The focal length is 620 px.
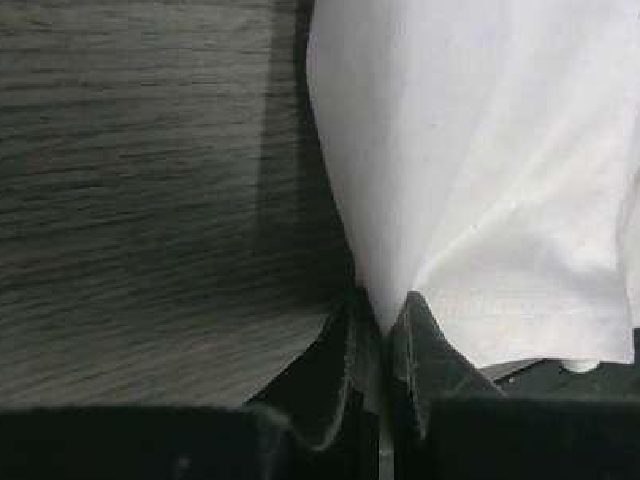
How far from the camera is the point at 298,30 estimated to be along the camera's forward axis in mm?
113

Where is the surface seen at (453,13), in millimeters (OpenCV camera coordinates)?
(28, -47, 125)

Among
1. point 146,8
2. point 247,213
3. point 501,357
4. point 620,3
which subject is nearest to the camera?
point 146,8

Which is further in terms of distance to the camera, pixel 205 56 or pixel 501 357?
pixel 501 357

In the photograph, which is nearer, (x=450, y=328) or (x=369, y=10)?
(x=369, y=10)

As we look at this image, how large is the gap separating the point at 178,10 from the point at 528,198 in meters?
0.100

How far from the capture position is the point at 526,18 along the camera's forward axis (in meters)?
0.136

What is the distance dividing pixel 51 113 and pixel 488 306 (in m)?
0.114

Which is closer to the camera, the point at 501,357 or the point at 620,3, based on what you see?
the point at 620,3

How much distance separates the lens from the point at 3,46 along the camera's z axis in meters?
0.091

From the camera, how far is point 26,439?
0.115ft

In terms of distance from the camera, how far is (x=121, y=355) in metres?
0.125

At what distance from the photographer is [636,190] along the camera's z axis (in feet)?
0.627

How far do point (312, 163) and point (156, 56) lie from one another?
3.8 cm

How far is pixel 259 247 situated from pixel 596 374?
19.4 cm

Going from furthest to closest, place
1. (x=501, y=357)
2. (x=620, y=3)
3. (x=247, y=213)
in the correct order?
1. (x=501, y=357)
2. (x=620, y=3)
3. (x=247, y=213)

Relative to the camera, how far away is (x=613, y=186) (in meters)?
0.173

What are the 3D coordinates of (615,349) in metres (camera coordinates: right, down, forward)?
(0.094, 0.035, 0.189)

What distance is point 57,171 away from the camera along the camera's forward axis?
102 mm

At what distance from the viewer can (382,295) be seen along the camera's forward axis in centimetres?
13.3

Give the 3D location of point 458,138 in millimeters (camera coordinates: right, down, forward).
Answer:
(32, -23, 139)

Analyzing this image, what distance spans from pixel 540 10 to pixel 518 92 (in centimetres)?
1.9
